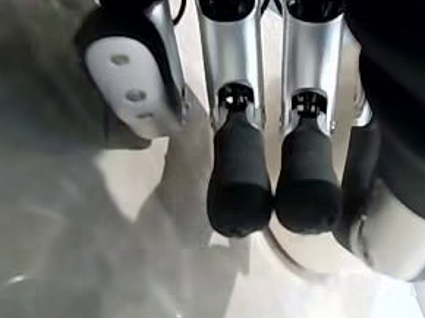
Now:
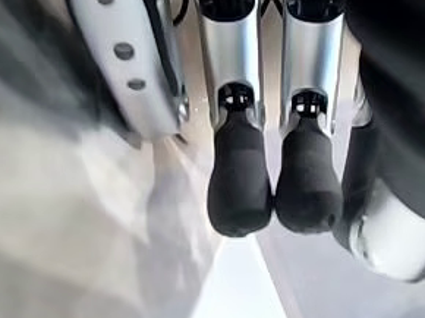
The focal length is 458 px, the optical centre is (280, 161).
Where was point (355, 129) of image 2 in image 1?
on the gripper
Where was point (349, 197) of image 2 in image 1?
on the gripper
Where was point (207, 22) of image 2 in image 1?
on the gripper
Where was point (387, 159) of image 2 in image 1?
on the gripper
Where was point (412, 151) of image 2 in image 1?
on the gripper
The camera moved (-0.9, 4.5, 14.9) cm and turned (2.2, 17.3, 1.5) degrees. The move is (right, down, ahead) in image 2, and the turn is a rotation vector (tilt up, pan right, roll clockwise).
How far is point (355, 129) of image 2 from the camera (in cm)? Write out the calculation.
Same point in image 1: it moves with the camera, so can't triangulate
Depth: about 12.5 cm
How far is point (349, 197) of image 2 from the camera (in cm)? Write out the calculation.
Same point in image 1: it moves with the camera, so can't triangulate
Depth: about 12.7 cm
